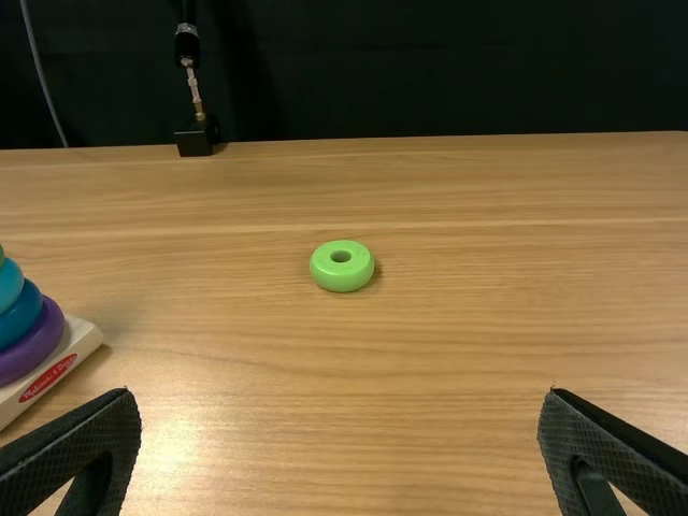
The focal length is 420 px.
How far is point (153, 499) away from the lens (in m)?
0.21

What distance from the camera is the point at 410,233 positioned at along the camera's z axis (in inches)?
15.82

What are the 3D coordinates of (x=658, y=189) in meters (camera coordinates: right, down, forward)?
(0.352, -0.077, 0.452)

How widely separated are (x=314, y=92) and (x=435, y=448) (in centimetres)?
60.7

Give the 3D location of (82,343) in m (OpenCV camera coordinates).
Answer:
(-0.176, 0.058, 0.285)

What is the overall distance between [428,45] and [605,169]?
1.046 feet

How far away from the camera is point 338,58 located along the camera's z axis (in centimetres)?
65.8

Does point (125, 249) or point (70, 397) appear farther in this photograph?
point (125, 249)

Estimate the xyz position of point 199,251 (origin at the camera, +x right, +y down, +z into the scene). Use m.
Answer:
(-0.130, -0.009, 0.395)

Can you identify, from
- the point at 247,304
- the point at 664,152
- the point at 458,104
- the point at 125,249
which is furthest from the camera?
the point at 458,104

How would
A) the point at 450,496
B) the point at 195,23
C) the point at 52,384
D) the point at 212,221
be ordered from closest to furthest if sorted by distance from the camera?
1. the point at 450,496
2. the point at 52,384
3. the point at 212,221
4. the point at 195,23

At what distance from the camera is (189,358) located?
290 millimetres

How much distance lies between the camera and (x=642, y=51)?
61.1 cm

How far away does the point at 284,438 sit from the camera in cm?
24.0

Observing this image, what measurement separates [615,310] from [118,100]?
79.7 centimetres

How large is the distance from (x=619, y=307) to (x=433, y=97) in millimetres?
478

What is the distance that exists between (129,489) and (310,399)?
0.355 feet

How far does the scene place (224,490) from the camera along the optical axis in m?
0.22

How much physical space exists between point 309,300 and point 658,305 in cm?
26.6

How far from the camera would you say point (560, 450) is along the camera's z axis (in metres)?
0.09

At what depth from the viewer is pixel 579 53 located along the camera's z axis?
621 millimetres

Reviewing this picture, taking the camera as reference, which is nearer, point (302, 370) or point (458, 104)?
point (302, 370)
